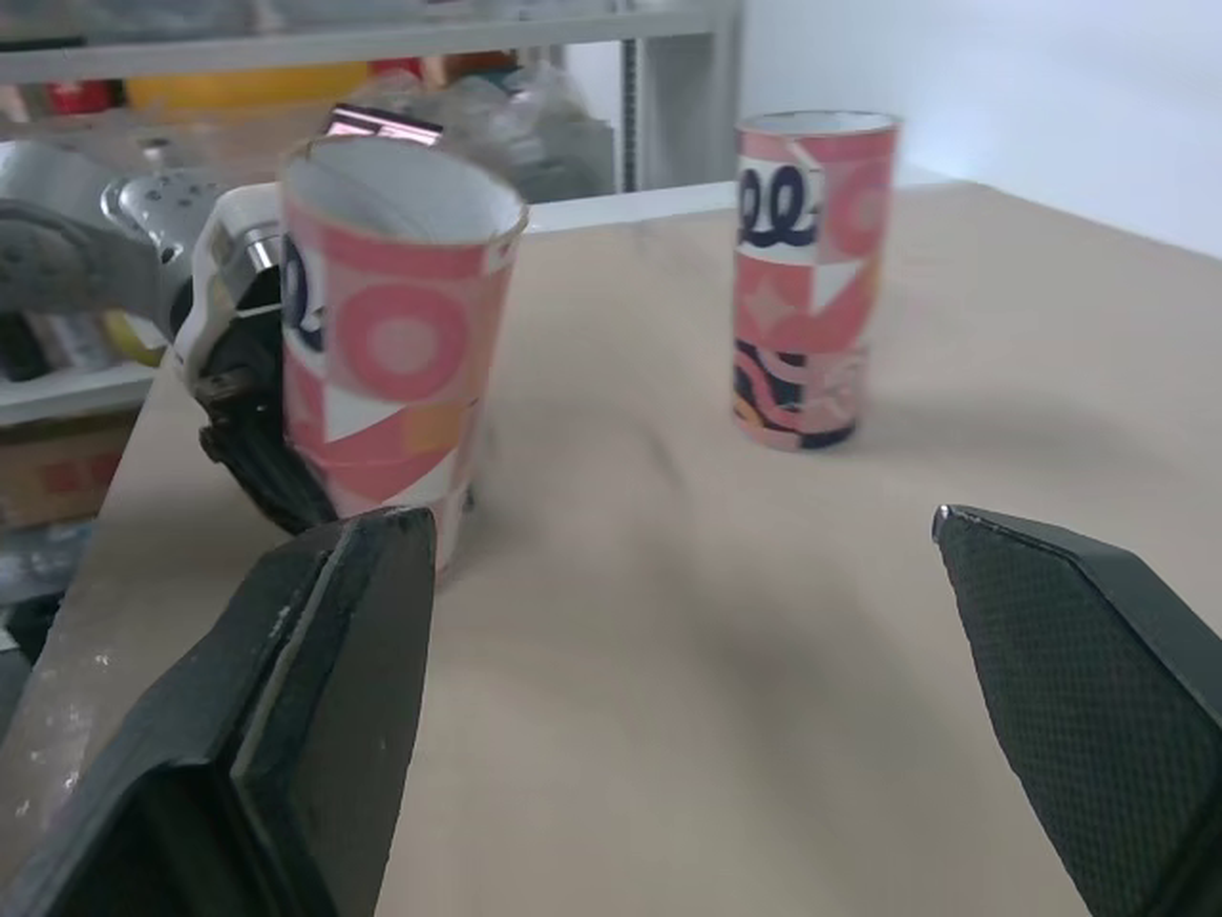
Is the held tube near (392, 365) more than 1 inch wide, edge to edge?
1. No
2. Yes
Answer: 2
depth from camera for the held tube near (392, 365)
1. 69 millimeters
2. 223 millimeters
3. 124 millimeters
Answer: 2
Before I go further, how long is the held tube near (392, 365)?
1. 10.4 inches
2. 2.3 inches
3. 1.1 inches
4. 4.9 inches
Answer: 4
